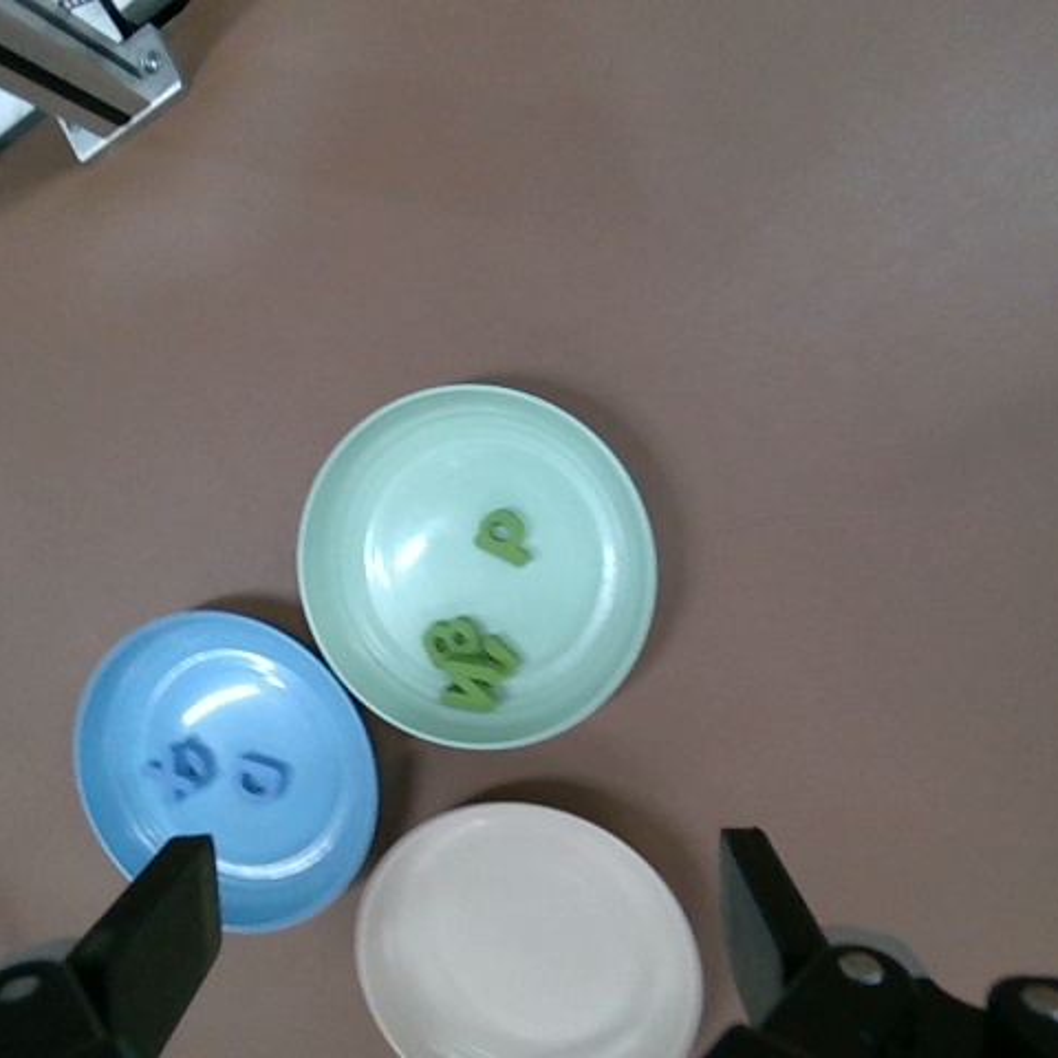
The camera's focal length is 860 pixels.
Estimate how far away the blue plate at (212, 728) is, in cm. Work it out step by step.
Actual span: about 19.9 cm
Edge pixels: (86, 691), (368, 841)
Apparent span = sqrt((368 - 86)^2 + (841 - 691)^2) = 319 px
Depth = focal length * actual span / apparent span = 860 * 19.9 / 319 = 53.6 cm
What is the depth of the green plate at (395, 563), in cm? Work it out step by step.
Actual span: about 19.9 cm
Edge pixels: (347, 436), (607, 697)
Apparent span = sqrt((607 - 347)^2 + (697 - 436)^2) = 368 px
Depth = focal length * actual span / apparent span = 860 * 19.9 / 368 = 46.5 cm
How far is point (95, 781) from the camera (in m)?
0.533
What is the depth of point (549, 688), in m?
0.475
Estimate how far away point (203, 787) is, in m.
0.531
